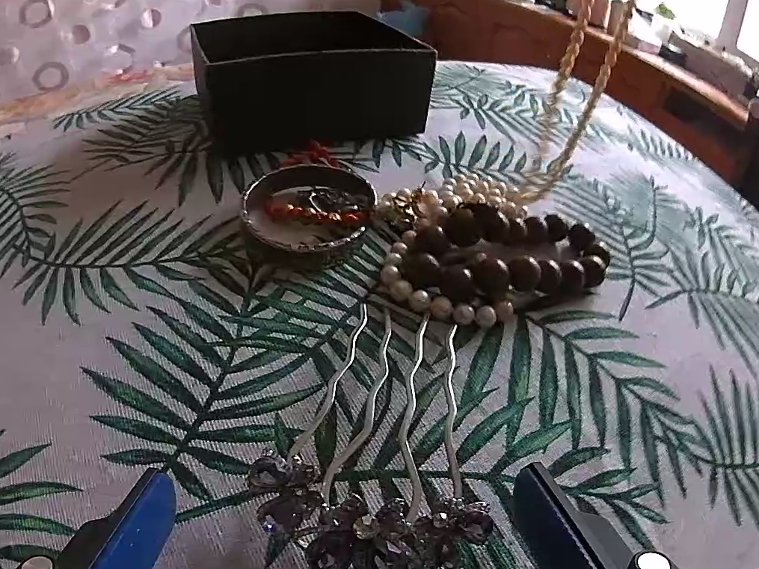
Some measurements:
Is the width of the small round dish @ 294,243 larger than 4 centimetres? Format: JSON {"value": true}
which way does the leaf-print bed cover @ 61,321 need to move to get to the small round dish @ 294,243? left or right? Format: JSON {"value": "right"}
